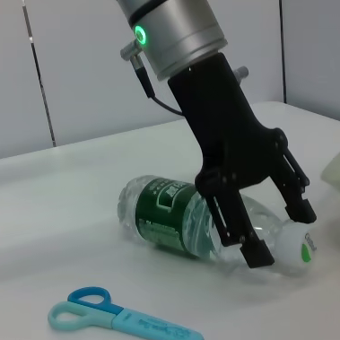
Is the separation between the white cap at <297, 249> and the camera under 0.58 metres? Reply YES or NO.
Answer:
YES
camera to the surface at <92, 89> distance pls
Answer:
0.846 metres
